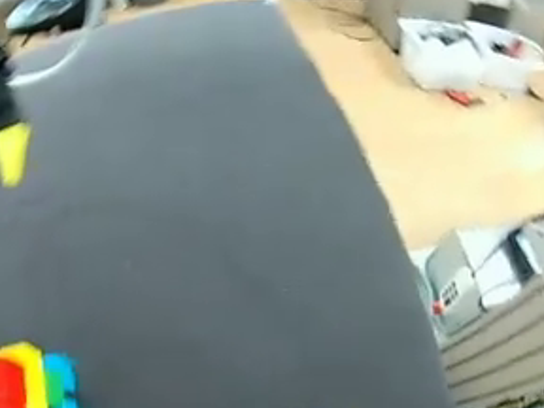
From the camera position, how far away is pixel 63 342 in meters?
0.314

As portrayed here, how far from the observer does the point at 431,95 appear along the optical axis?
1.746m

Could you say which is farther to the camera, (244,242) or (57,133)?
(57,133)

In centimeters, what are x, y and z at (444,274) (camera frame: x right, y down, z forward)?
(47.7, 16.4, 99.9)

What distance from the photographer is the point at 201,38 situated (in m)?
0.581

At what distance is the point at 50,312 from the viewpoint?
32.9cm

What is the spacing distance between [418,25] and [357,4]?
0.631 m

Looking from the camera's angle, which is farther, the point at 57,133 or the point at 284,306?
the point at 57,133

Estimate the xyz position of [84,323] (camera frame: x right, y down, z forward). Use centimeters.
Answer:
(-17.3, 11.0, 32.7)

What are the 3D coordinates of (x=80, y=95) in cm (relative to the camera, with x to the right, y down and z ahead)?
(-26.0, -16.6, 50.7)

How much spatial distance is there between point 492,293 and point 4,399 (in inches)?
37.57

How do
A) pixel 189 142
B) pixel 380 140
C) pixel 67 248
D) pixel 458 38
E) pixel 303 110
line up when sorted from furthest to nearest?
pixel 458 38 → pixel 380 140 → pixel 303 110 → pixel 189 142 → pixel 67 248

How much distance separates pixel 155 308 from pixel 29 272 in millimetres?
148

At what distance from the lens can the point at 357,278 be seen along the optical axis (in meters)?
0.370

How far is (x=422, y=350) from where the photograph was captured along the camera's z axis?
334mm

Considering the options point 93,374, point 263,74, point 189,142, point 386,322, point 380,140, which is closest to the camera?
point 93,374

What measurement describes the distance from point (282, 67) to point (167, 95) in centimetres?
16.5

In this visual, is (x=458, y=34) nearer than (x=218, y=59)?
No

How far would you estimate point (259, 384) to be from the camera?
0.309m

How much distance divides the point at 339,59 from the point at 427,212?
2.891ft

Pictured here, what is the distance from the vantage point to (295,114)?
488 millimetres

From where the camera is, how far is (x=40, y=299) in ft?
1.102

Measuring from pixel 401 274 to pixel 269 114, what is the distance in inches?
9.58
